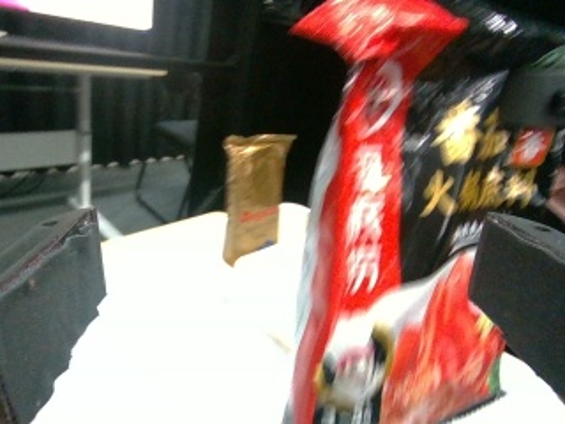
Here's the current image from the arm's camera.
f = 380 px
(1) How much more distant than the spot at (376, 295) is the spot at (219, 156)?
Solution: 138.3 cm
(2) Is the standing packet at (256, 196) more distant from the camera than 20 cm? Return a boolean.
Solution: True
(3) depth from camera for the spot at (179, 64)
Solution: 126.2 cm
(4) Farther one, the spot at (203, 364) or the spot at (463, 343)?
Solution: The spot at (203, 364)
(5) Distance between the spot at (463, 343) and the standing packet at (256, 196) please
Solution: 28.0 cm
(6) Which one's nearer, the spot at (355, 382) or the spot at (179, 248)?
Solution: The spot at (355, 382)
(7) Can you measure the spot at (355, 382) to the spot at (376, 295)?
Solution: 3.6 cm
